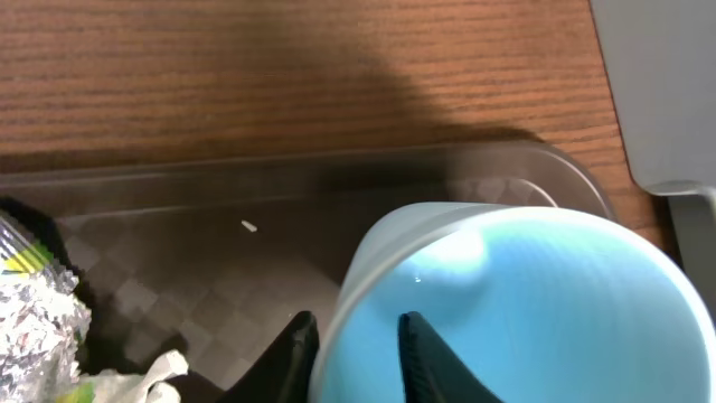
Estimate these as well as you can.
Prompt: Which of these two is further from the camera: the point at 508,355, the point at 337,29? Reply in plain English.
Response: the point at 337,29

Prompt: From this vantage point, how far off is the point at 587,93? I need it in m. Reply in plain English.
Response: 0.186 m, roughly.

Prompt: What's the range from the camera to the point at 689,75? I need it in m. Reply in plain English.
Response: I'd say 0.157 m.

Prompt: I'd like the distance from the camera to the point at 517,380. I need it in m. Reply in plain English.
Response: It's roughly 0.102 m from the lens.

Prompt: Which is at less depth: the point at 699,233 or the point at 543,325? Reply in plain English.
Response: That's the point at 543,325.

Prompt: How much is the distance from the point at 543,325 to the point at 587,93? I need it in m. Reply in plain English.
Response: Best guess: 0.137 m.

